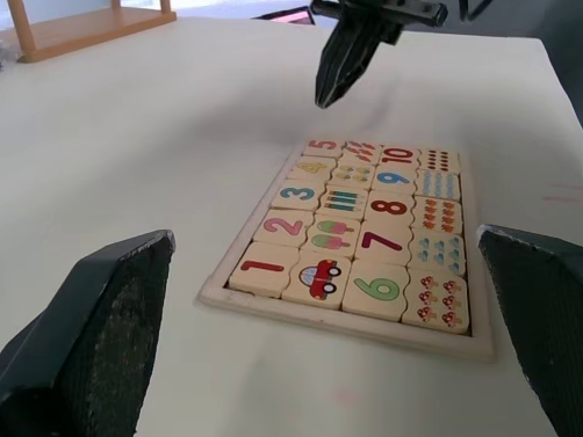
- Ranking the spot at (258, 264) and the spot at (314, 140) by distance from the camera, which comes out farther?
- The spot at (314, 140)
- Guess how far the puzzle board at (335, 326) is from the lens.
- 20.0 cm
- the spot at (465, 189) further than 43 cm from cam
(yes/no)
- No
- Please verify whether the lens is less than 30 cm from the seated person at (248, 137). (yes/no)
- Can't see any seated person
